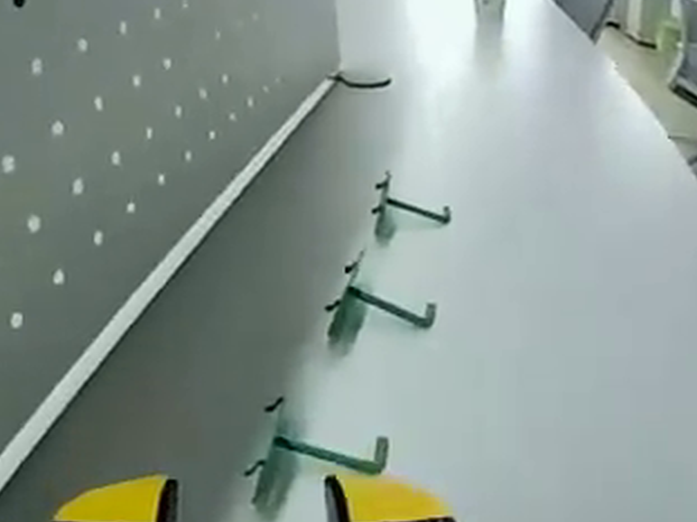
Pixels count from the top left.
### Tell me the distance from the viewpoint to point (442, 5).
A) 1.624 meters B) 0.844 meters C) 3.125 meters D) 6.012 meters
B) 0.844 meters

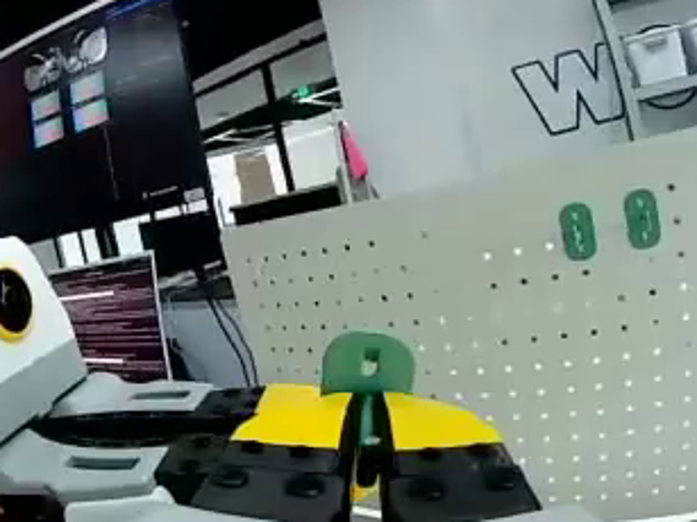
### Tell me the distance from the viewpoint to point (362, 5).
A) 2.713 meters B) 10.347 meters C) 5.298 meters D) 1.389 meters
A) 2.713 meters

